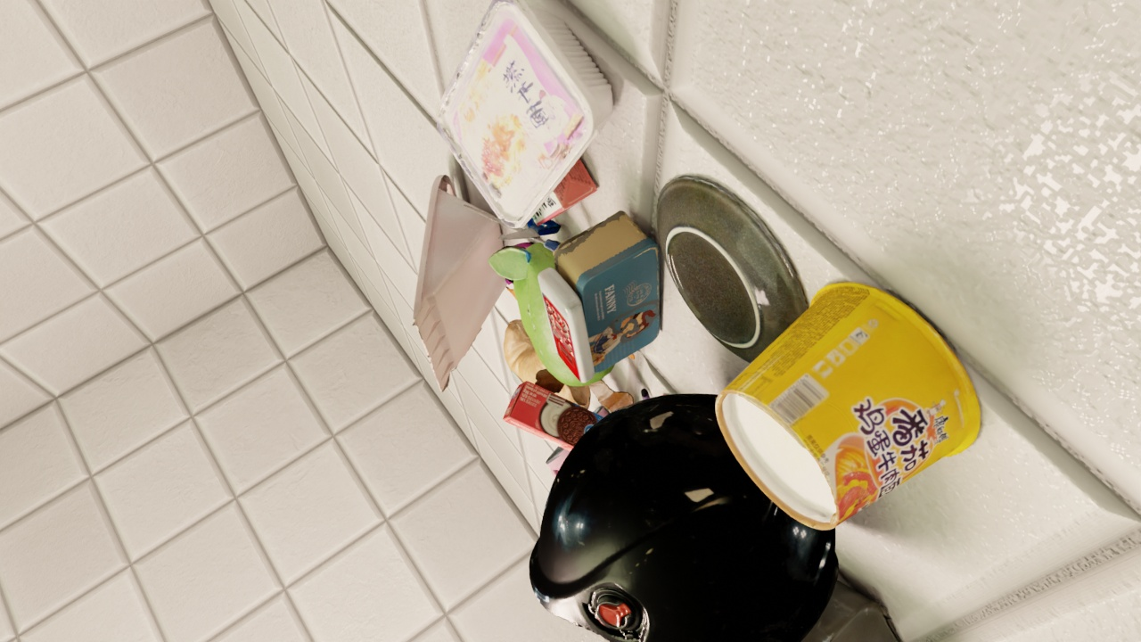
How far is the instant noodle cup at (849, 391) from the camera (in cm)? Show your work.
Opposite edges: (751, 479), (942, 336)
Actual size parallel to the image plane: about 15.6 cm
Size in pixels = sqrt((942 - 751)^2 + (479 - 336)^2) = 239 px
Focal length: about 820 px
Distance = focal length * actual size / size in pixels = 820 * 15.6 / 239 = 53.5 cm
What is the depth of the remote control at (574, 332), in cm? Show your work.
Opposite edges: (552, 267), (584, 383)
Actual size parallel to the image plane: about 11.4 cm
Size in pixels = sqrt((584 - 552)^2 + (383 - 267)^2) = 120 px
Distance = focal length * actual size / size in pixels = 820 * 11.4 / 120 = 77.9 cm
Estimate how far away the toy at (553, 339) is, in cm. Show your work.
Opposite edges: (500, 249), (587, 407)
Actual size parallel to the image plane: about 21.4 cm
Size in pixels = sqrt((587 - 500)^2 + (407 - 249)^2) = 180 px
Distance = focal length * actual size / size in pixels = 820 * 21.4 / 180 = 97.5 cm
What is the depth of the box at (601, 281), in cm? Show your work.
Opposite edges: (595, 225), (641, 349)
Actual size parallel to the image plane: about 12.7 cm
Size in pixels = sqrt((641 - 595)^2 + (349 - 225)^2) = 132 px
Distance = focal length * actual size / size in pixels = 820 * 12.7 / 132 = 78.9 cm
